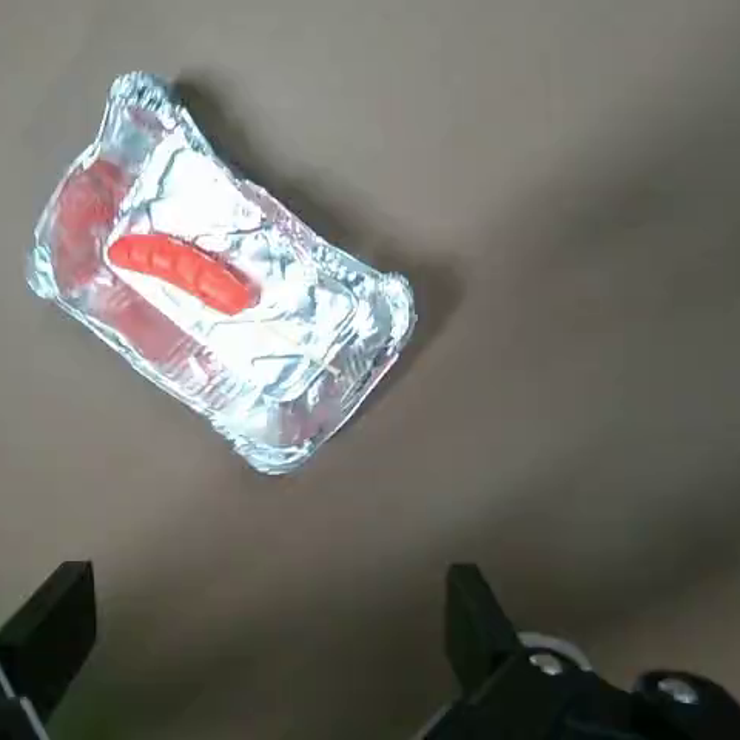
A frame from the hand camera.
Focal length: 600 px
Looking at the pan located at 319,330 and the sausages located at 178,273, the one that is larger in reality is the pan.
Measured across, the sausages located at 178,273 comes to 3.1 centimeters.
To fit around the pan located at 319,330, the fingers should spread 14.4 centimeters.
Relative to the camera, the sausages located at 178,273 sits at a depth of 40.0 centimeters.
